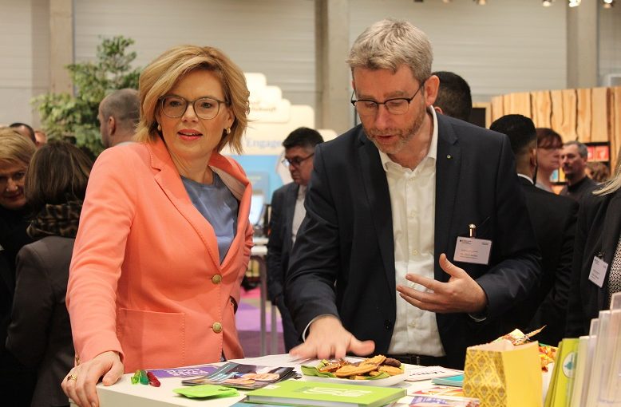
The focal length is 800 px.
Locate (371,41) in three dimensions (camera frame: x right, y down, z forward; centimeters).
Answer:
(17, -45, 223)

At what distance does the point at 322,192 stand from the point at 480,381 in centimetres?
106

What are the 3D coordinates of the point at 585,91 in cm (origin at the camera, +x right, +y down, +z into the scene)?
(390, -159, 1131)

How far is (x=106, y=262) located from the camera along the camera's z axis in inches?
78.8

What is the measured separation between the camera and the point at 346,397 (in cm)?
151

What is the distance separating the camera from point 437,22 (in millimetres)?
14297

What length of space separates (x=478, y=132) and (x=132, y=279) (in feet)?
3.70

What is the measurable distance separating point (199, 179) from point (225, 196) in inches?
4.0

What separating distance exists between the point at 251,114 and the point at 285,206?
5.98 meters

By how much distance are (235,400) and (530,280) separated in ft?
3.61

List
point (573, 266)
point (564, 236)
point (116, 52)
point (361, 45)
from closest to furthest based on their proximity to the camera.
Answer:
1. point (361, 45)
2. point (573, 266)
3. point (564, 236)
4. point (116, 52)

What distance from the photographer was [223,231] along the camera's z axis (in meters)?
2.37

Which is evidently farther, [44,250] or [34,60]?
[34,60]

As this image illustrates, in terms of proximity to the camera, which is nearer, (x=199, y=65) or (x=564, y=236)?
(x=199, y=65)

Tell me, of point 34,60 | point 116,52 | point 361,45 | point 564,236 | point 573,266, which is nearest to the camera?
point 361,45

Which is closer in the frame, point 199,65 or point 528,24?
point 199,65

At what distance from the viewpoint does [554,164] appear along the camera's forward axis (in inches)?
212

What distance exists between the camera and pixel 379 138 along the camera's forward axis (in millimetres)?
2277

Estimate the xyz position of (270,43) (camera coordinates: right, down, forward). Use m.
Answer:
(-0.70, -2.77, 13.77)

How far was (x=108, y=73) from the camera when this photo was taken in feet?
40.1

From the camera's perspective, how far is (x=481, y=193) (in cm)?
238

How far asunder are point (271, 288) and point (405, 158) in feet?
10.4

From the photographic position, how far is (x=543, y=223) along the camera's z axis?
11.6 ft
